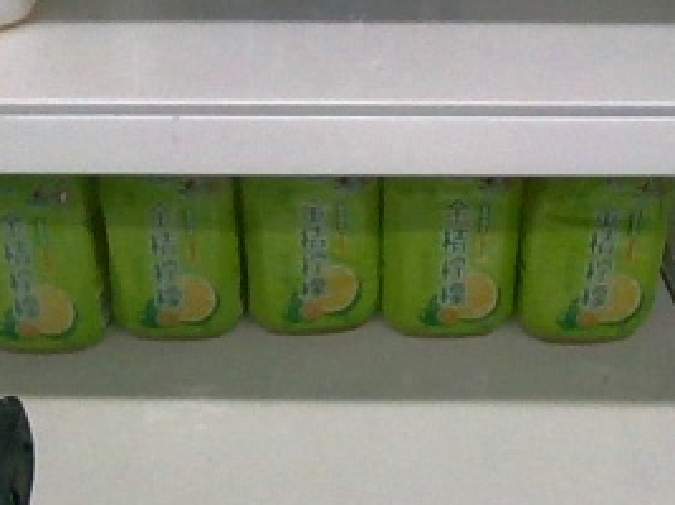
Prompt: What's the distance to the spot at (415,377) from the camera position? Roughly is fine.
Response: 72 centimetres.

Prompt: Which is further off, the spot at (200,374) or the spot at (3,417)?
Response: The spot at (200,374).

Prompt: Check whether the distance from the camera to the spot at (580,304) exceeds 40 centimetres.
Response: Yes.

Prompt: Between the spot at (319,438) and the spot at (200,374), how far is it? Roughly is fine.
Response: 10 centimetres.

